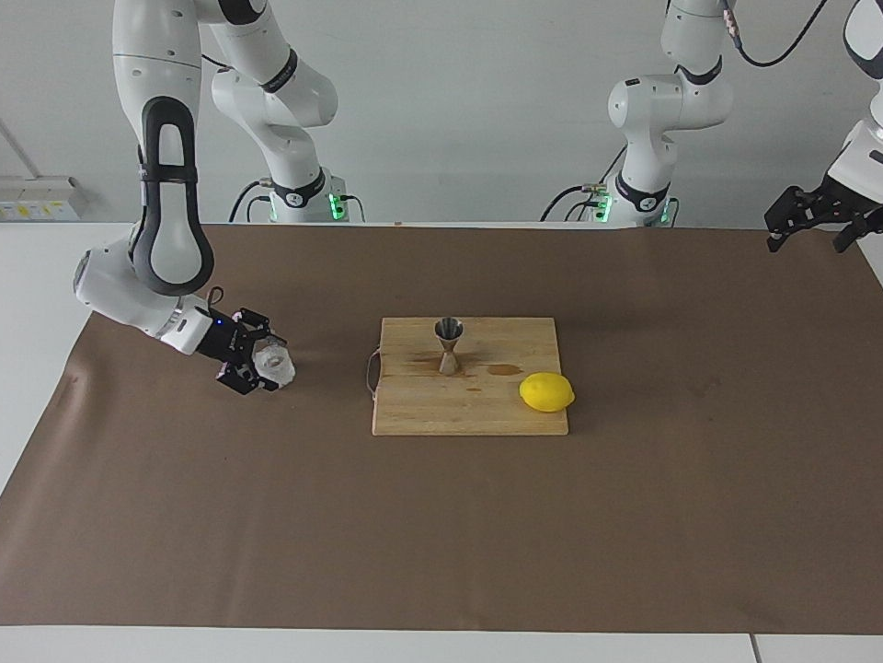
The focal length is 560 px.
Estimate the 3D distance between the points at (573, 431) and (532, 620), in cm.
30.2
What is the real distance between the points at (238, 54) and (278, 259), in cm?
38.9
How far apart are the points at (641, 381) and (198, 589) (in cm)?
78.6
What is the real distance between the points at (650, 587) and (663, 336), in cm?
46.0
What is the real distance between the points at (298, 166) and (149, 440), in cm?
63.6
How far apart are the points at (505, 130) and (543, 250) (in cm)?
71.5
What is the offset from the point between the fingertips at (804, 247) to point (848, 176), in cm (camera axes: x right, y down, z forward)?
-6.9, -4.5, -18.7
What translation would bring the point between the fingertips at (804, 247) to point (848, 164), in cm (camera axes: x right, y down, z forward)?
-7.1, -5.6, -19.0
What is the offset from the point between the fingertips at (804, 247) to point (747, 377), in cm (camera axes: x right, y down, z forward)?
5.3, 19.7, 25.7
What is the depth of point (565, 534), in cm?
85.9
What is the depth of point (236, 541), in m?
0.85
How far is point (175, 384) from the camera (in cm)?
100.6
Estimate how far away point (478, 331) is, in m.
1.06
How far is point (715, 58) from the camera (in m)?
1.04
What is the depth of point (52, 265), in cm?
116.9
